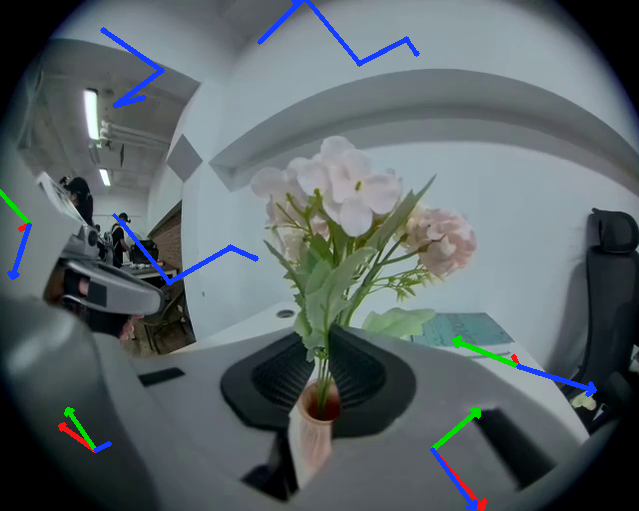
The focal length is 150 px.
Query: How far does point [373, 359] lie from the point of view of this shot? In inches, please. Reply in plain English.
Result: Around 2.2 in.
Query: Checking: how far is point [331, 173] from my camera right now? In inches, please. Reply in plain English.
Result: 3.5 in, roughly.
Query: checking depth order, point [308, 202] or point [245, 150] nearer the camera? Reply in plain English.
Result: Pretty sure it's point [308, 202].
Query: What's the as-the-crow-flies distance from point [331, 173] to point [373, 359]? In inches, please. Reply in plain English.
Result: They're about 4.1 in apart.
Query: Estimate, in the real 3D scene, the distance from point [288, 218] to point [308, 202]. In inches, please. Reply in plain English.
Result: About 0.7 in, straight-line.
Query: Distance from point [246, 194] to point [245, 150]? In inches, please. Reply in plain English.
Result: Best guess: 9.1 in.
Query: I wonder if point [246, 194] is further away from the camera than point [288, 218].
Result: Yes.
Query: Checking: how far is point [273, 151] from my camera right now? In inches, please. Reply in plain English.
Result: It's 25.3 in away.
